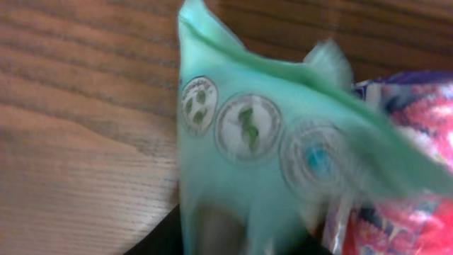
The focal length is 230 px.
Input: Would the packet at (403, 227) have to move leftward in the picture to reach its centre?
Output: Yes.
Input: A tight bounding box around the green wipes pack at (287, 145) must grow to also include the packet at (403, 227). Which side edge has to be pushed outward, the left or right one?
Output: Right.
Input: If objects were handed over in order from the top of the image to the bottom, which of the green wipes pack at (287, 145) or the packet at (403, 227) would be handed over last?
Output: The packet.
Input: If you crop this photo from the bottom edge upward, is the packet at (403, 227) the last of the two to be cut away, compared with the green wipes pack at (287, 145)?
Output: No.
